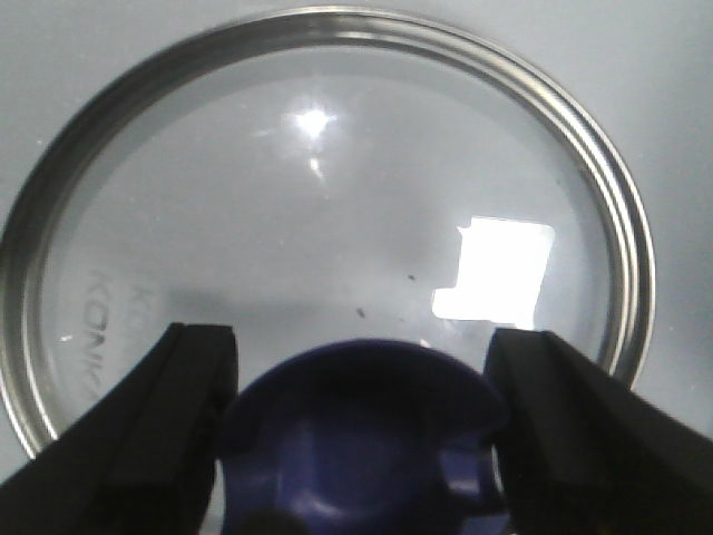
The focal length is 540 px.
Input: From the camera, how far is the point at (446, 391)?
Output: The distance between the lens and the point at (446, 391) is 0.095 m.
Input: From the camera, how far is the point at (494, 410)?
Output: The distance between the lens and the point at (494, 410) is 0.094 m.
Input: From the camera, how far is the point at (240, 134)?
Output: The distance between the lens and the point at (240, 134) is 0.137 m.
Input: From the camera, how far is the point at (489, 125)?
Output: The distance between the lens and the point at (489, 125) is 0.143 m.
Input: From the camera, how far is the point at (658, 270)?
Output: The distance between the lens and the point at (658, 270) is 0.163 m.
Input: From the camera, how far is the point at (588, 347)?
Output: The distance between the lens and the point at (588, 347) is 0.167 m.
